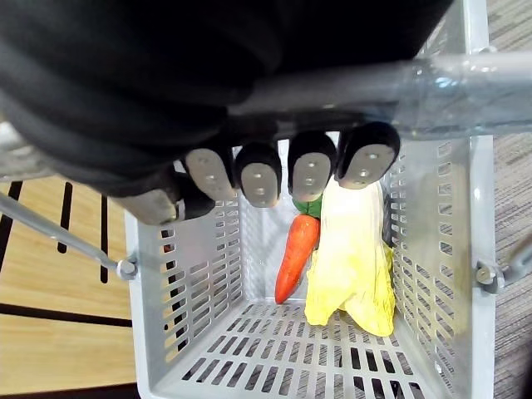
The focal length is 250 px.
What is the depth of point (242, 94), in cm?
6.5
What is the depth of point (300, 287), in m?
0.348
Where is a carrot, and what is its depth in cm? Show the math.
Pixel: (287, 278)
Edges: (284, 300), (308, 216)
Span in pixels = √((308 - 284)² + (300 - 216)²) = 87 px
Actual span ≈ 12.0 cm
Depth = focal length · actual span / span in pixels = 250 · 12.0 / 87 = 34.5 cm
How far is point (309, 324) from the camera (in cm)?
29.2
